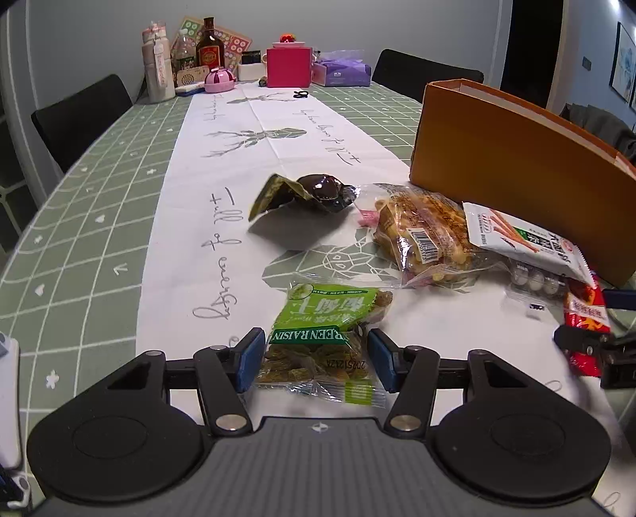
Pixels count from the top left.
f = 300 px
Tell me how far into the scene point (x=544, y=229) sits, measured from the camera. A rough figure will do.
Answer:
0.21 m.
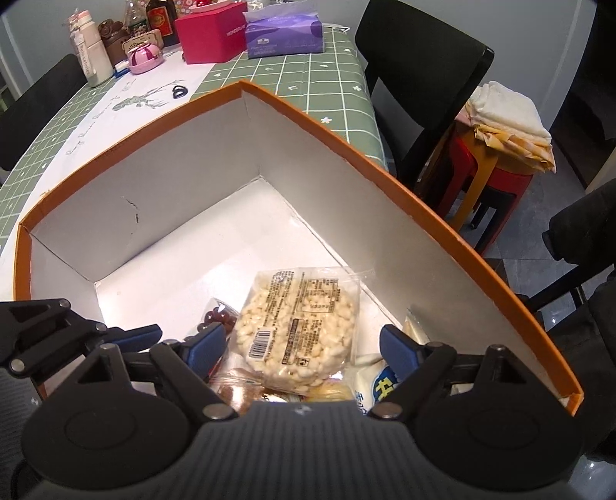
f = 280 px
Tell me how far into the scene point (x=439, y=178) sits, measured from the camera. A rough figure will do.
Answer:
0.81 m.
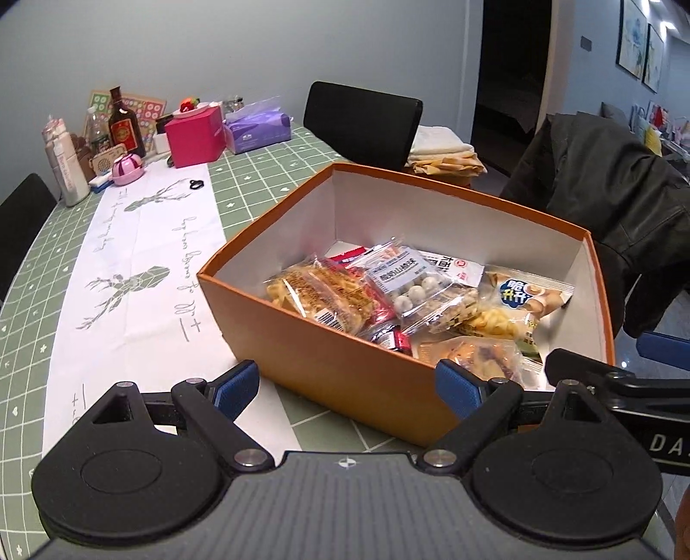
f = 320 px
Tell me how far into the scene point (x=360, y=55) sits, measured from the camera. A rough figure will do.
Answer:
0.91 m.
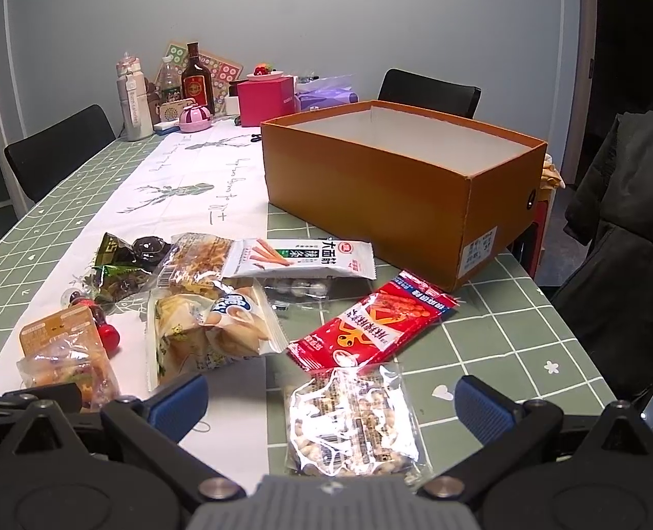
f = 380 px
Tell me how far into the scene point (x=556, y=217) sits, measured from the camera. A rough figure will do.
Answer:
2.03 m.
